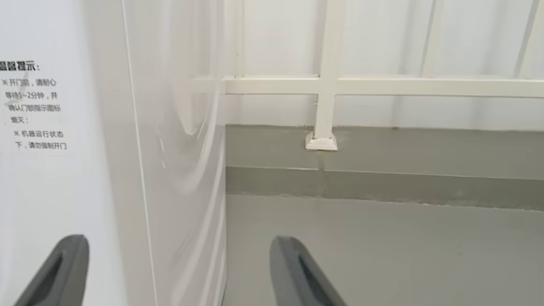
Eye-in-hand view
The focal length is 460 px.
Prompt: delta depth point 254,20 vs point 19,65?
Response: ~863 millimetres

Prompt: what is distance of point 446,204 to the camera
Response: ~1044 millimetres

Prompt: What depth does the camera see point 462,119 at?
Response: ~1221 millimetres

